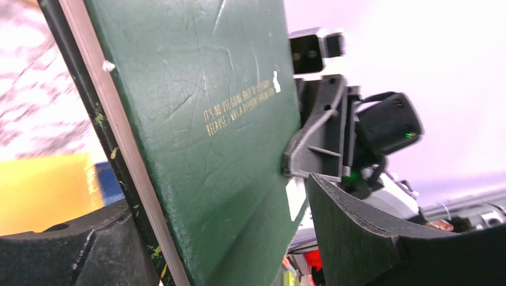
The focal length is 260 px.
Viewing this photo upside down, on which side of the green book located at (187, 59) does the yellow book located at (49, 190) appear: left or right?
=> right
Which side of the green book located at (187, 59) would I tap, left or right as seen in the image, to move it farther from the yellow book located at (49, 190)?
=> left
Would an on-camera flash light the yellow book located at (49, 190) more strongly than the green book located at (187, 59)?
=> no
